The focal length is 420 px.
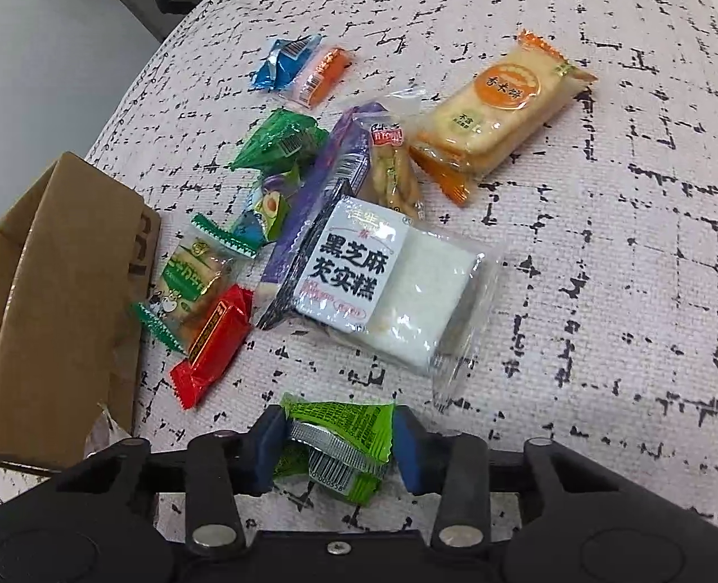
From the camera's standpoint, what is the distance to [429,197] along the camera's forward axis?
0.195 m

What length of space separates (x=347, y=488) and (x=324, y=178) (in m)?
0.138

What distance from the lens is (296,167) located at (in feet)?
0.737

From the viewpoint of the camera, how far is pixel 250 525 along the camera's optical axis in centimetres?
16.0

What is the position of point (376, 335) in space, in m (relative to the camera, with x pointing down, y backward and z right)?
(0.015, -0.145, 0.006)

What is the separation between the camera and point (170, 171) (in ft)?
1.044

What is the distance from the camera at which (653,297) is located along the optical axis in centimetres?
13.5

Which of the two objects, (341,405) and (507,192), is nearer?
(341,405)

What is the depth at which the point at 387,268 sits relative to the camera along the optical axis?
151 mm

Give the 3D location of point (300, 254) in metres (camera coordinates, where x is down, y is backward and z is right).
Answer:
(-0.015, -0.167, -0.023)

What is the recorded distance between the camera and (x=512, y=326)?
15.3 cm

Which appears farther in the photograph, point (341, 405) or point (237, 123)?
point (237, 123)

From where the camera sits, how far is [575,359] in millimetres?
138

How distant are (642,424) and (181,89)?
461 millimetres

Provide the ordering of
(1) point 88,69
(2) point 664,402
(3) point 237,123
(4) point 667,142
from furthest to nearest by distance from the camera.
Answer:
(1) point 88,69 → (3) point 237,123 → (4) point 667,142 → (2) point 664,402

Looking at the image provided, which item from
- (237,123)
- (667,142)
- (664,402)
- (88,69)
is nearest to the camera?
(664,402)

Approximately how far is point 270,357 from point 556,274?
137mm

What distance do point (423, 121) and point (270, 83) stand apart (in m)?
0.169

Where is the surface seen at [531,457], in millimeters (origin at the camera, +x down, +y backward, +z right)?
(36, -82, 38)

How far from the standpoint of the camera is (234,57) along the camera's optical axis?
35.3 cm

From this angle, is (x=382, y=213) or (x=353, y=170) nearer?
(x=382, y=213)

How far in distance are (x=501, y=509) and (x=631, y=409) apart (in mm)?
59

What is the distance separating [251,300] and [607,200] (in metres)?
0.177
